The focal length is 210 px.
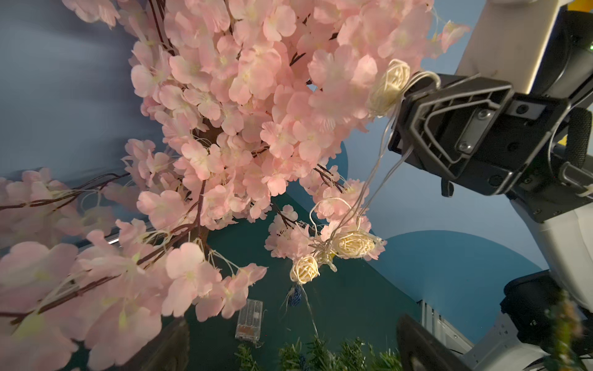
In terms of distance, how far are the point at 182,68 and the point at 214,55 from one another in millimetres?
36

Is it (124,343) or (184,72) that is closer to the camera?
(124,343)

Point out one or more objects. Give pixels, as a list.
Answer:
- string lights (378,167)

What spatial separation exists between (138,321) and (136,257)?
3.8 cm

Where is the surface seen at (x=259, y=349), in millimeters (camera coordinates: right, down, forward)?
(-70, 292, 434)

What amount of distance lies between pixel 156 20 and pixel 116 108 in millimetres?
155

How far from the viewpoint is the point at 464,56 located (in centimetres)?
15.8

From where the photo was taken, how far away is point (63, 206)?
25.5cm

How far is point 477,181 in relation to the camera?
140 millimetres

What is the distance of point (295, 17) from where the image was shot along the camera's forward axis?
186mm

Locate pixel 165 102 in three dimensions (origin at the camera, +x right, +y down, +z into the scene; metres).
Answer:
(-0.121, -0.087, 0.197)

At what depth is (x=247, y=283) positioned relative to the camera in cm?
20.1

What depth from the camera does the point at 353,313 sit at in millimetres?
601

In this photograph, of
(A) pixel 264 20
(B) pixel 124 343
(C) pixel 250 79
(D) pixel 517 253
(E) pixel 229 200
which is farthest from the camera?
(D) pixel 517 253

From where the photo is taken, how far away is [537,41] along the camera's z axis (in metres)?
0.126

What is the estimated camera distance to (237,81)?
7.27 inches

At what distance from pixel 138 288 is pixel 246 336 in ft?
1.252

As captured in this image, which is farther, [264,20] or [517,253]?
[517,253]
